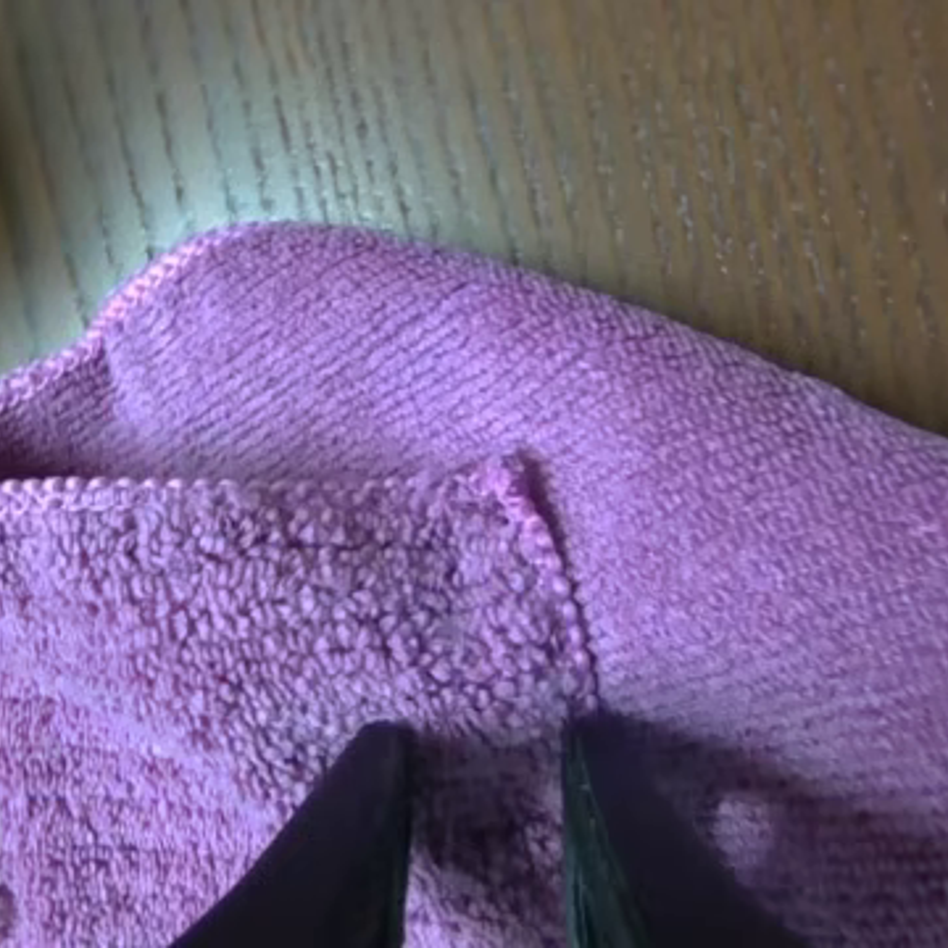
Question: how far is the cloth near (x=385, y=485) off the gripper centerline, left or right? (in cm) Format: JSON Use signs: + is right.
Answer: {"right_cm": -1.0}

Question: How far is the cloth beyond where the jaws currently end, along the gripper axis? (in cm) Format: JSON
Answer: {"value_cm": 1.7}

